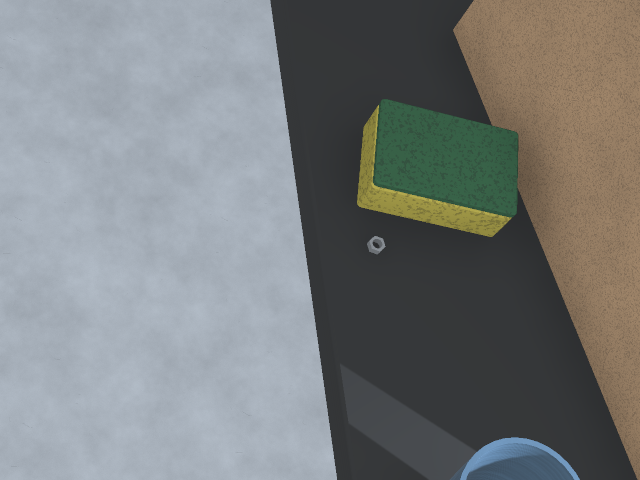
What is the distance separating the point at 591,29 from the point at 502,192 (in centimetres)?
11.7

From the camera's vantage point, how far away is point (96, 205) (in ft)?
5.345

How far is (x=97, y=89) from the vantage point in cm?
170.2

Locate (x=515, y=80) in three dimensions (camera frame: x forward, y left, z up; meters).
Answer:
(0.798, -0.130, 0.106)

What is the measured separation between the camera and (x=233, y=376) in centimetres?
158.8

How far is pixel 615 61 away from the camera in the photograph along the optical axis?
70.1cm

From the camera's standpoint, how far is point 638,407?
2.427 feet

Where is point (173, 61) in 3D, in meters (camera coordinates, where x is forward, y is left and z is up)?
(1.759, 0.215, 0.262)

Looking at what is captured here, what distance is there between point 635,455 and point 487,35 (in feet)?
0.966

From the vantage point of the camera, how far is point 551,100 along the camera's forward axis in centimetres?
76.5

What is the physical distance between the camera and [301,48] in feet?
2.664

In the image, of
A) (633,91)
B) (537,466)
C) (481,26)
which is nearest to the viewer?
(537,466)

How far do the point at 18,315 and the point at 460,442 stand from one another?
0.934 metres

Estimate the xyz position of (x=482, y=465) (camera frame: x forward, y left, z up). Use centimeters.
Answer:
(65.1, -8.8, -12.2)

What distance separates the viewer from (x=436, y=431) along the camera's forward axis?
2.383 feet

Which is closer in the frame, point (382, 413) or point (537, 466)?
point (537, 466)

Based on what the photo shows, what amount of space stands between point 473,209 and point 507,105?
0.091 meters

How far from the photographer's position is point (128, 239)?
1623 mm

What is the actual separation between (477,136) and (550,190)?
0.196 ft

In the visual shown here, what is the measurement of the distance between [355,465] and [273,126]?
1108 millimetres

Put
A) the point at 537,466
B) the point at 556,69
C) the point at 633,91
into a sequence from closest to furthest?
1. the point at 537,466
2. the point at 633,91
3. the point at 556,69

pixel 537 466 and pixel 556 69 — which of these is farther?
pixel 556 69
